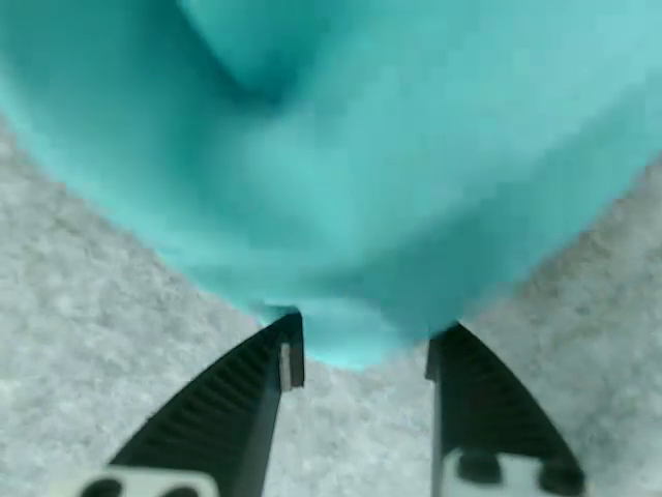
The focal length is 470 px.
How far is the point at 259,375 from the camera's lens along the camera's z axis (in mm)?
106

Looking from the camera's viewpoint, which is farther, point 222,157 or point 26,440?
point 26,440

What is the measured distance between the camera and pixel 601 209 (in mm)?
131

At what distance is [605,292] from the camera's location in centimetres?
15.2

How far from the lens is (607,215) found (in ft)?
0.43

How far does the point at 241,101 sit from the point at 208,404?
0.206 ft

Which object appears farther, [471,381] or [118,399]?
[118,399]

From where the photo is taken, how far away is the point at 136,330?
12.4cm

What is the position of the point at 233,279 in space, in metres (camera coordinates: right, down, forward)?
(-0.023, 0.009, 0.121)

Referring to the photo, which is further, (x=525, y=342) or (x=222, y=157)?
(x=525, y=342)

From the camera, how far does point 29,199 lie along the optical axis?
10.0 cm

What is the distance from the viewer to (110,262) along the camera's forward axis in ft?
0.37

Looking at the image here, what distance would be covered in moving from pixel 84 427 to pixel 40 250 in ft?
0.21

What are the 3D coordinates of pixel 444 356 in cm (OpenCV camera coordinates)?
(2.8, 2.6, 11.0)

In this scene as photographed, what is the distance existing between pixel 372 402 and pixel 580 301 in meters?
0.07

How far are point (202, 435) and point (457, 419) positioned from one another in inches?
1.89

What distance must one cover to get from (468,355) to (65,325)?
100mm

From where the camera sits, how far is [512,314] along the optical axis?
0.15 m

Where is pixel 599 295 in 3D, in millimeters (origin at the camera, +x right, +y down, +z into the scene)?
(89, 16, 153)

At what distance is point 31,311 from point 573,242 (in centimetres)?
14.7

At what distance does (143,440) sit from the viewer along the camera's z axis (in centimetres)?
8.7
